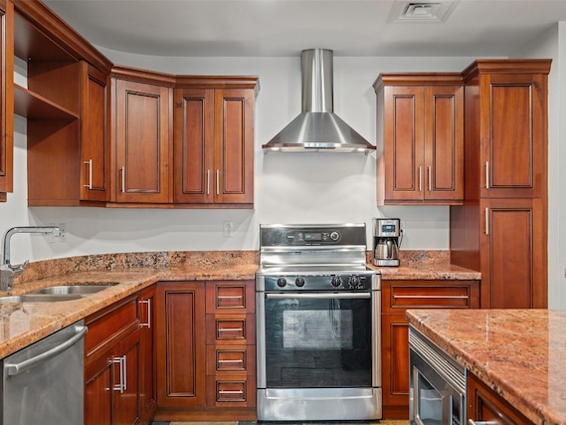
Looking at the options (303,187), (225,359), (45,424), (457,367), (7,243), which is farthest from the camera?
(303,187)

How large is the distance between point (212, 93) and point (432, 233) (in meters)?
2.00

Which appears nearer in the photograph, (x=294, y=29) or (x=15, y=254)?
(x=15, y=254)

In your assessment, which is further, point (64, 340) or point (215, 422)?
point (215, 422)

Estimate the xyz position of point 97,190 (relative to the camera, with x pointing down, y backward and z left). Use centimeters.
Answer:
(-14, -291, 116)

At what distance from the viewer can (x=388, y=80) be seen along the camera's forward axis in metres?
3.33

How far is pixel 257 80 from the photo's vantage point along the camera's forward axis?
334 cm

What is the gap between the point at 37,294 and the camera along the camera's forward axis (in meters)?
2.49

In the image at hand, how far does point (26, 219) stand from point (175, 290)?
3.19 feet

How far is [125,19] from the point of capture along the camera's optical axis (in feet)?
9.80

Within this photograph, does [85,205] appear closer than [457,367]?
No

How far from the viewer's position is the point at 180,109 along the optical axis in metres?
3.31

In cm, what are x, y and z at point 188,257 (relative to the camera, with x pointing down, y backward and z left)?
(35, -363, 74)

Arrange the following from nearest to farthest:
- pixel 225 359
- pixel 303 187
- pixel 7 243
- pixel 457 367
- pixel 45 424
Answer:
pixel 457 367 < pixel 45 424 < pixel 7 243 < pixel 225 359 < pixel 303 187

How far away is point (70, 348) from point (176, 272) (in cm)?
132

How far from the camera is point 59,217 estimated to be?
304 centimetres

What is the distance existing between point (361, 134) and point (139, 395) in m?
2.42

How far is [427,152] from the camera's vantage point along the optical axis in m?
3.33

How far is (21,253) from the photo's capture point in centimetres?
268

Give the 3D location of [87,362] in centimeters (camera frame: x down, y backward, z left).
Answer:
(65, -200, 84)

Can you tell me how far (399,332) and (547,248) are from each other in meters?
1.13

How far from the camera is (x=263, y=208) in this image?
3657mm

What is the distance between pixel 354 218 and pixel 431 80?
1.16 m
